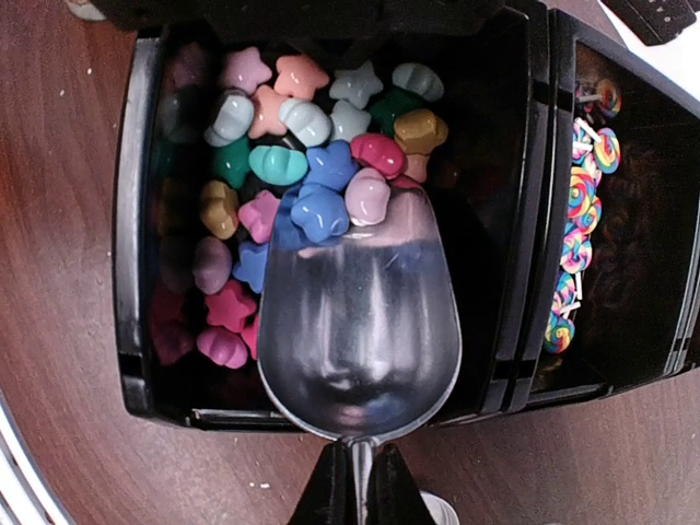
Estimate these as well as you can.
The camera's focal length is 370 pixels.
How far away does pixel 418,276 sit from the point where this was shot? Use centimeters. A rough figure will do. 12 cm.
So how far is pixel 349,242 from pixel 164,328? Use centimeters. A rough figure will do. 7 cm.
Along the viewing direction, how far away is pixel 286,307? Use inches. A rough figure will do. 4 in.
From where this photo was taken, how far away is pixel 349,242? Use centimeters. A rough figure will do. 13 cm.
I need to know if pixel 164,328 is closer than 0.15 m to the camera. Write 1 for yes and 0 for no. 1
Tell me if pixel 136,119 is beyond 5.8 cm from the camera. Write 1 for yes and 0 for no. 1
